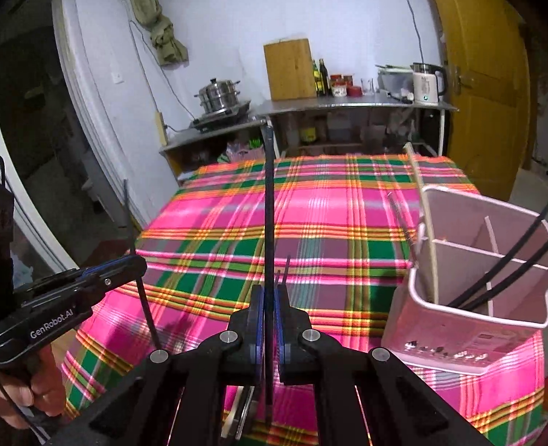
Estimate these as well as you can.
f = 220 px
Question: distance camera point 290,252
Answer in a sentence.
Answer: The distance from the camera to point 290,252 is 31.9cm.

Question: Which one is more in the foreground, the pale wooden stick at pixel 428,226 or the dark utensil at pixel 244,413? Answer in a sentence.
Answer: Of the pale wooden stick at pixel 428,226 and the dark utensil at pixel 244,413, the shallower in depth is the pale wooden stick.

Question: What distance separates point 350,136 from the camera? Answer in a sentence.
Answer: The scene depth at point 350,136 is 138.3cm.

